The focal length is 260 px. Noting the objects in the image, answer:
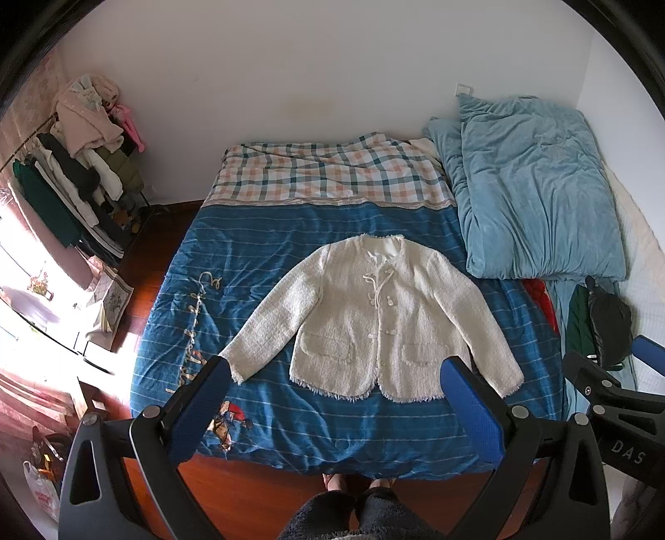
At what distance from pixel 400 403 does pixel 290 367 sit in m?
0.307

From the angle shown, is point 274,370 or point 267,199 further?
point 267,199

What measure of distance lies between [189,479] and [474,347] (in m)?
1.374

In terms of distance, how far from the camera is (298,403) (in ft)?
2.011

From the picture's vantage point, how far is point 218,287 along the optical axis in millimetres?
825

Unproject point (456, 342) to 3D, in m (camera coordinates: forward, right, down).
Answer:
(0.660, 0.360, 0.171)

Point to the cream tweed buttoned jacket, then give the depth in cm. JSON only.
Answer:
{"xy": [374, 315], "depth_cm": 73.4}

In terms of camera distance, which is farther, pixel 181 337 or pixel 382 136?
pixel 382 136

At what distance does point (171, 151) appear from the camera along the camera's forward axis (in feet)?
4.195

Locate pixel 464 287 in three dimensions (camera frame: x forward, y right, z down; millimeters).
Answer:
(724, 417, 12)

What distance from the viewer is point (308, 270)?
819 millimetres

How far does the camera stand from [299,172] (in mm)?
1081

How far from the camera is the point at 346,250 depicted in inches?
32.97

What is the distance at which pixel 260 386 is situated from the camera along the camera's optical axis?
63.9 centimetres

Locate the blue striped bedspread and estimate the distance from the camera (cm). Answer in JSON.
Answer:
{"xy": [258, 249], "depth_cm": 89.6}

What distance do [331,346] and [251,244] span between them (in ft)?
1.610

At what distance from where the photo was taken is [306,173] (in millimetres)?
1073

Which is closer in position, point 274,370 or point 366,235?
point 274,370

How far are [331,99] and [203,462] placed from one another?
1.868 m
